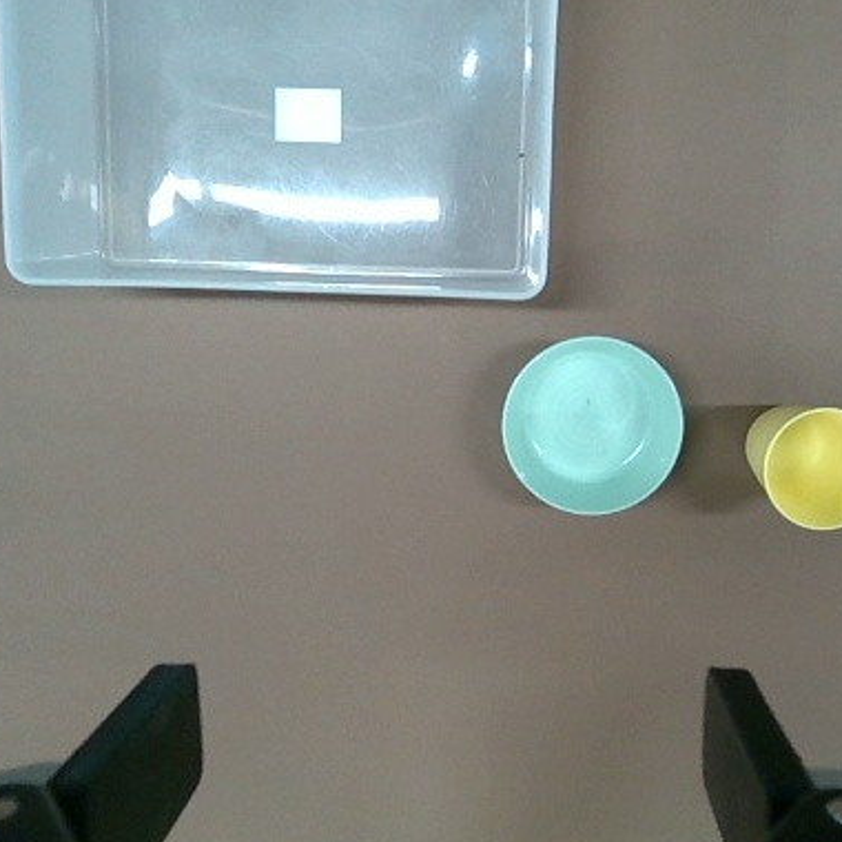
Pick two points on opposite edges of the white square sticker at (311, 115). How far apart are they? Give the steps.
True size ~ 4.4 cm
Opposite edges: (275, 115), (340, 115)
Size in pixels = 340 - 275 = 65 px
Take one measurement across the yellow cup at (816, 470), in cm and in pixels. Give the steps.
True size ~ 7.8 cm
Opposite edges: (816, 408), (816, 528)
Size in pixels = 528 - 408 = 120 px
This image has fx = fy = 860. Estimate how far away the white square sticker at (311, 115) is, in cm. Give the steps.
Depth = focal length * true size / size in pixels = 860 * 4.4 / 65 = 58.2 cm
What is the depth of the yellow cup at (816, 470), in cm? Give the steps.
Depth = focal length * true size / size in pixels = 860 * 7.8 / 120 = 55.9 cm
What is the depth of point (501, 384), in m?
0.610
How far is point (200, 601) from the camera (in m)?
0.635
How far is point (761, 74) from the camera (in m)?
0.578
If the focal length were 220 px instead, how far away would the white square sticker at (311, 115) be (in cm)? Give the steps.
Depth = focal length * true size / size in pixels = 220 * 4.4 / 65 = 14.9 cm
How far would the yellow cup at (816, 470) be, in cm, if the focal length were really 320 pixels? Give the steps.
Depth = focal length * true size / size in pixels = 320 * 7.8 / 120 = 20.8 cm
